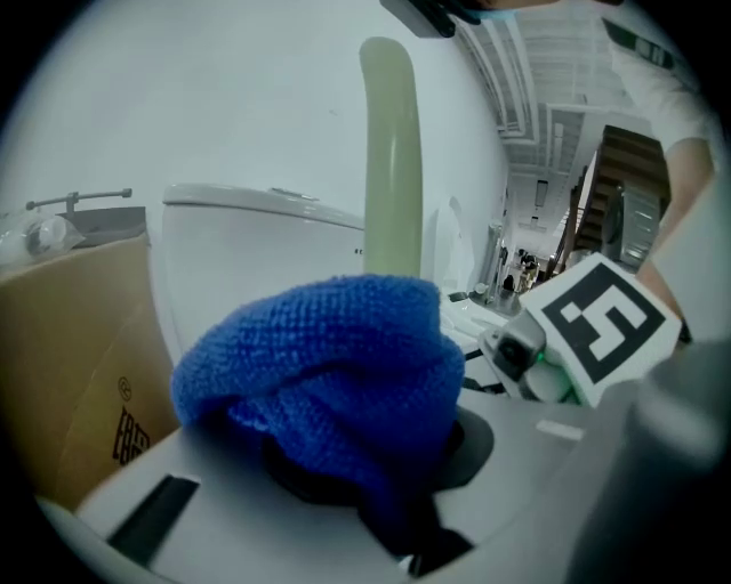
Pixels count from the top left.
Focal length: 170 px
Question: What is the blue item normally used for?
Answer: Wiping and drying surfaces

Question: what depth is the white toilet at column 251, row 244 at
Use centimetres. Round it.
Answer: 20 centimeters

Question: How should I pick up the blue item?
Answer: Pinch a fold and lift

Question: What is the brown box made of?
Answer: Cardboard

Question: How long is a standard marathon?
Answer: A marathon is about 42.2 kilometres long.

